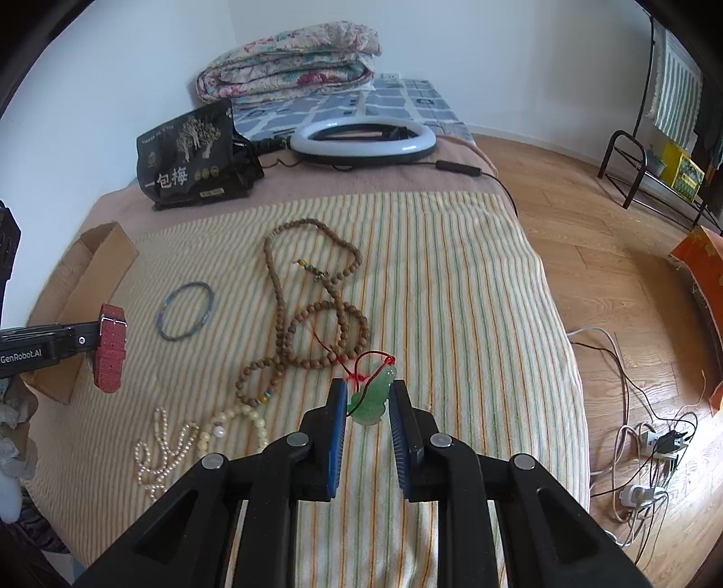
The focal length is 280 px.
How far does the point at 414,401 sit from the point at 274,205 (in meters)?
0.282

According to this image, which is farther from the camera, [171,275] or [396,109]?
[396,109]

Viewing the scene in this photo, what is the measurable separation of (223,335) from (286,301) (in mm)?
65

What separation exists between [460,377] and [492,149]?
1427mm

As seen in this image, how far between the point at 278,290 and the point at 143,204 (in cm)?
47.1

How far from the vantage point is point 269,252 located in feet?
0.860

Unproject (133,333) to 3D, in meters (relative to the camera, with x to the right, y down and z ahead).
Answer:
(-0.251, 0.021, 0.227)

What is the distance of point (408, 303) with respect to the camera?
0.225 meters

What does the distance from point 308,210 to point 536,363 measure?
0.287 meters

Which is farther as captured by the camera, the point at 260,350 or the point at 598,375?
the point at 598,375

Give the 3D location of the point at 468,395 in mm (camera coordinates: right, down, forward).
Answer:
(74, 57, 181)

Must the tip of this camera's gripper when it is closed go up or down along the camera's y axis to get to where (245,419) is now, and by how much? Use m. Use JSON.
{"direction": "down", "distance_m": 0.041}

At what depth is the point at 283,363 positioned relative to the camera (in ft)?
0.660

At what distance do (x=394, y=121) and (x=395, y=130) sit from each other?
76 millimetres

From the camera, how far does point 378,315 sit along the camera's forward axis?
0.221m

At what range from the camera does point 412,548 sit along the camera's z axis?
123 mm

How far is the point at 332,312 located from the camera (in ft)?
0.741

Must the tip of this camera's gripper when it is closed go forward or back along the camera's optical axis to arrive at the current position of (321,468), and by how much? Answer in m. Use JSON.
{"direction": "back", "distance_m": 0.056}

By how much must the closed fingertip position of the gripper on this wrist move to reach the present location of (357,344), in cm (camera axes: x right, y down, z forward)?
(-0.6, -1.4, 7.8)

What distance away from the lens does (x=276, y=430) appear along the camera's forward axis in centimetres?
17.5

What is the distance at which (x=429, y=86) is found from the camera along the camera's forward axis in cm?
87.3

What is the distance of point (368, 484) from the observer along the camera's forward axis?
15.2cm

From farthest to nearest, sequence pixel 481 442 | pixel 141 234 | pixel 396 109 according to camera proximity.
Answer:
pixel 396 109 > pixel 141 234 > pixel 481 442

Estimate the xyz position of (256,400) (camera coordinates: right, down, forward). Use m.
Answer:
(-0.078, 0.063, 0.185)

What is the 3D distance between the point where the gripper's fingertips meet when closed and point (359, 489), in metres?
0.076

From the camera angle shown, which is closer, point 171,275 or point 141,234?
point 171,275

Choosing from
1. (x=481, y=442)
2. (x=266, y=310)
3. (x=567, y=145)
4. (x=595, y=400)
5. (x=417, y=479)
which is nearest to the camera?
(x=417, y=479)
